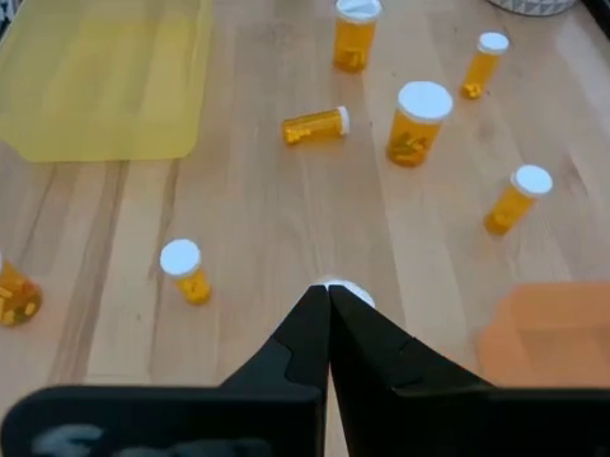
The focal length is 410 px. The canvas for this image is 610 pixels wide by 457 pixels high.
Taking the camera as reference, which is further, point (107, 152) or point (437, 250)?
point (107, 152)

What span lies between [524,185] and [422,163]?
0.101m

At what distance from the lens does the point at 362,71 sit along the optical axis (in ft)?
1.504

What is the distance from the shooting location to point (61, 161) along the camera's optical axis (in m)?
0.380

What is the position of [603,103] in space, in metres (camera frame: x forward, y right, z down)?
(0.442, 0.309, -0.130)

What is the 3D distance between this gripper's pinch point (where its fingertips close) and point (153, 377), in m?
0.224

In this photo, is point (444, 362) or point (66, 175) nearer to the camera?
point (444, 362)

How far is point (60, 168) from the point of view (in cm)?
37.6

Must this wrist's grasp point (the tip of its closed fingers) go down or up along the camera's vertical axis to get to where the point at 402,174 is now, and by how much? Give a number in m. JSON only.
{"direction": "up", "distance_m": 0.069}

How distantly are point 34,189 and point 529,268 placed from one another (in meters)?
0.434

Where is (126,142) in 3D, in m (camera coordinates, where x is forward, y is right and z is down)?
(0.358, -0.159, -0.076)

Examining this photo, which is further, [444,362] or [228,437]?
[444,362]

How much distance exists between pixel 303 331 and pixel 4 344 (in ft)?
1.034

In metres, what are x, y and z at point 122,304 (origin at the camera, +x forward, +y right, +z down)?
(0.310, -0.141, 0.058)

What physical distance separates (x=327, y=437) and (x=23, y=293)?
238mm

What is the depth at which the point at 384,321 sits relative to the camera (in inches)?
3.28

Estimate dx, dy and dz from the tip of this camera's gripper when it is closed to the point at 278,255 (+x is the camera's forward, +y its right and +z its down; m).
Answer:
(0.228, -0.027, 0.003)

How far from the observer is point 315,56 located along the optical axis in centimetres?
47.1

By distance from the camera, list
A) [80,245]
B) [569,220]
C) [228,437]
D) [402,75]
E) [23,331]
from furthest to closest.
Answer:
[402,75]
[569,220]
[80,245]
[23,331]
[228,437]

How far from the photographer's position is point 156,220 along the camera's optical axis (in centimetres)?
35.1

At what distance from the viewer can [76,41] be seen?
18.38 inches

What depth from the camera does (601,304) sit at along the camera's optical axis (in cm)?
28.5

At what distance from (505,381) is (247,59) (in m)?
0.402

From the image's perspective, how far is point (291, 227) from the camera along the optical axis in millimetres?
351

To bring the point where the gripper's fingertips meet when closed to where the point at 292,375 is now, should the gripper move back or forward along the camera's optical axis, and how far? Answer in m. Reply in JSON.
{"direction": "back", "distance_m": 0.049}

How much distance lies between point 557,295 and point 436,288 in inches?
3.26

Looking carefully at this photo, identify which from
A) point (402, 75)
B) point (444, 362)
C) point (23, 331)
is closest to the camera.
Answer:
point (444, 362)
